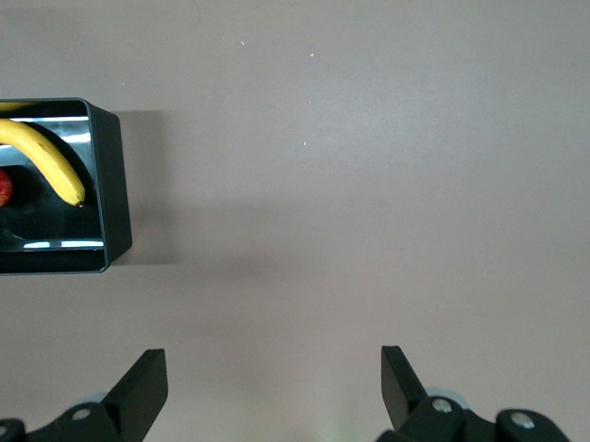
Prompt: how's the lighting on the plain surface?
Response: it's soft and a bit dim, with a faint glare and some gentle shadows.

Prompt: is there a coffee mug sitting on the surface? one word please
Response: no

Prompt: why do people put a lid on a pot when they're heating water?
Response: the lid keeps heat in so the water boils faster.

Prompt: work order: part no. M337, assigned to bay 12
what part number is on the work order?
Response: the part number is M337.

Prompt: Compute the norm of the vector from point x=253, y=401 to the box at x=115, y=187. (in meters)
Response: 0.44 metres

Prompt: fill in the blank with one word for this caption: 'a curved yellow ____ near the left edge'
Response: banana

